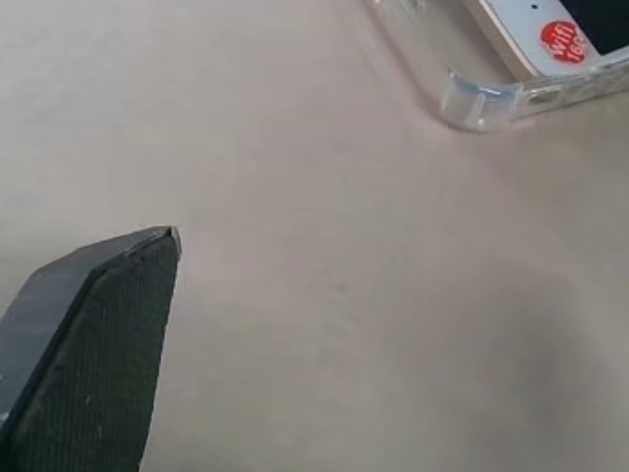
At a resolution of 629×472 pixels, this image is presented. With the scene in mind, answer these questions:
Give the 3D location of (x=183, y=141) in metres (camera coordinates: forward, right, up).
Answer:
(0.135, -0.024, 0.018)

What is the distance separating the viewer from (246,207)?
129 mm

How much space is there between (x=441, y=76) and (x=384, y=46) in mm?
15

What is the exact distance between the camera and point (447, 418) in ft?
0.368

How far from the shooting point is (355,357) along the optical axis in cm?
11.6

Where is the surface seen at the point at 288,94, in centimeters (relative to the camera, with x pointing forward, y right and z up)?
(14.5, -0.5, 2.9)

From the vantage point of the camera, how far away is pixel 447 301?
0.402 ft

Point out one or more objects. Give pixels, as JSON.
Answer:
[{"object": "clear plastic phone case", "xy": [420, 33]}]

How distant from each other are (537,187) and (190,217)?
67 mm

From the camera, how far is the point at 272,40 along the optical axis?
0.498 feet

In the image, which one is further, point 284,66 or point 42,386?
point 284,66

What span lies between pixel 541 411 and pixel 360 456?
30 mm

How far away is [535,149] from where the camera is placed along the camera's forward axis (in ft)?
0.470

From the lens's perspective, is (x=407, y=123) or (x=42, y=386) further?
(x=407, y=123)

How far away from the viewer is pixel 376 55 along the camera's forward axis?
15.4 centimetres

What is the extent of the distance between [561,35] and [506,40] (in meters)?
0.012

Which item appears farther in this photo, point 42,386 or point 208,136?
point 208,136

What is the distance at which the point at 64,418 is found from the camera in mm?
66
